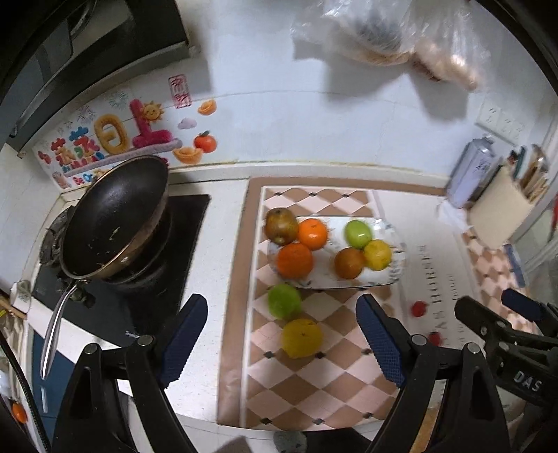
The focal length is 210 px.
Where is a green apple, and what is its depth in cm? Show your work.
Pixel: (357, 231)
Endpoints: (346, 223), (367, 244)
Apparent size = √((367 − 346)² + (244 − 223)²) = 30 px
True size ≈ 5.5 cm
Distance from the camera = focal length × true size ÷ apparent size = 210 × 5.5 ÷ 30 = 38.5 cm
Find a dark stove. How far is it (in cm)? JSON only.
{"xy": [117, 312], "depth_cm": 33.7}
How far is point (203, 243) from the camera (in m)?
0.44
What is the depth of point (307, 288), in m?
0.35
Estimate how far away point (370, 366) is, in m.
0.29
